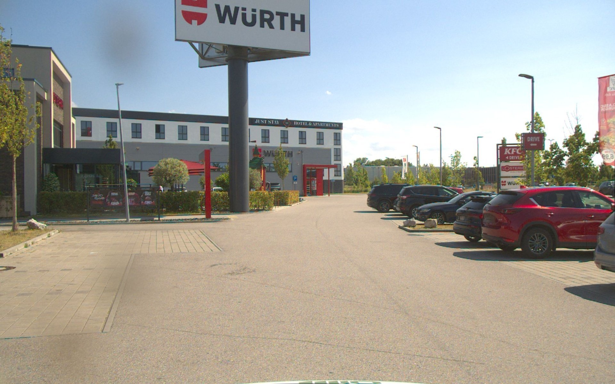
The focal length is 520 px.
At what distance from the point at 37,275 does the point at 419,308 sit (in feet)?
23.2

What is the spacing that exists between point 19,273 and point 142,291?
3223 mm

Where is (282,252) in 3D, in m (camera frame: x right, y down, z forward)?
(-0.78, 1.54, 13.16)

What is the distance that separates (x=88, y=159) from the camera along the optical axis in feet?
104

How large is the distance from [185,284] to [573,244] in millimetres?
8978

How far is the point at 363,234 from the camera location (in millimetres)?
18132

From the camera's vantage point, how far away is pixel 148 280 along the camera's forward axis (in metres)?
9.13

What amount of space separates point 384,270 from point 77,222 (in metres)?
17.7

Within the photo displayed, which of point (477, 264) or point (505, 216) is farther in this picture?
point (505, 216)

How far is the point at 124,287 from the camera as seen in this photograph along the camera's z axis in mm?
8334

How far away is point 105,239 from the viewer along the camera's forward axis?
16301mm

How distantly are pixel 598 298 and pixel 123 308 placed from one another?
673 cm

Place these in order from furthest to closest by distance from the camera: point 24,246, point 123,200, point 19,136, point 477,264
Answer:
1. point 123,200
2. point 19,136
3. point 24,246
4. point 477,264

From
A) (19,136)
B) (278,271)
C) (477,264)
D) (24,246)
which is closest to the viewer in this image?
(278,271)

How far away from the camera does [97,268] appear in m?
10.4

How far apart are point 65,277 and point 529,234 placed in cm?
994

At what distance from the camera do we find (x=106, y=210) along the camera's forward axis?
79.7 feet

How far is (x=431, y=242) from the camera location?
1546 cm

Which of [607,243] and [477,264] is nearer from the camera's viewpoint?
[607,243]

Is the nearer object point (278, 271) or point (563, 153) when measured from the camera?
point (278, 271)

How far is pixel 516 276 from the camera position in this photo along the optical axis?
31.1 ft

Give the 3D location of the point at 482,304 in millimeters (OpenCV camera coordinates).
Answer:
(2378, 1535, 7221)

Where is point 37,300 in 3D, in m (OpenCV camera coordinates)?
(-3.94, 1.52, 7.42)
